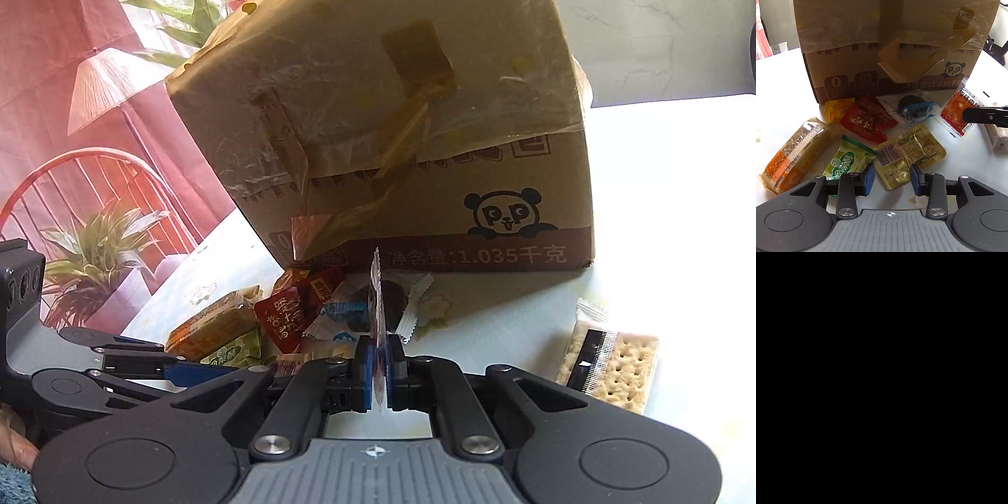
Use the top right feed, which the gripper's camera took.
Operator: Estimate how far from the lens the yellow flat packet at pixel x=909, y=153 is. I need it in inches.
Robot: Depth: 7.5 in.
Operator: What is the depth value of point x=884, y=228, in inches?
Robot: Depth: 1.9 in.
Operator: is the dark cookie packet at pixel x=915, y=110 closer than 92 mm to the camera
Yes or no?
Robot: no
